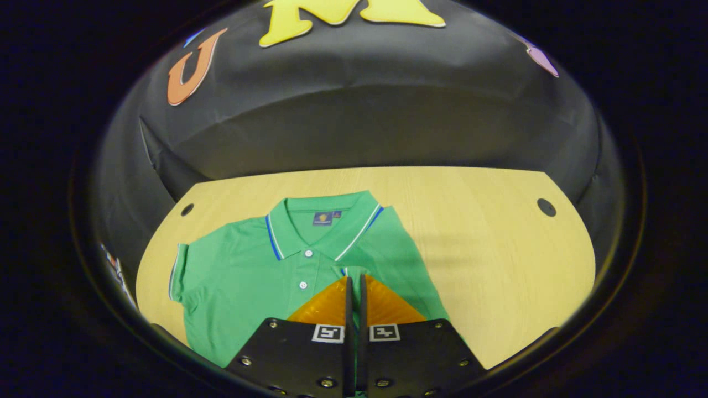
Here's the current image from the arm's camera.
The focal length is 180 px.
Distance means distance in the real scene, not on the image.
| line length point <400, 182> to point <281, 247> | 0.235 m |
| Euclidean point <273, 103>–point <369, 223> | 0.313 m |
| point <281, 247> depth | 0.222 m |
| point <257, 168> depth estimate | 0.406 m |
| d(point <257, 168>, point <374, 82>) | 0.358 m |
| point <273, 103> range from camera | 0.272 m |
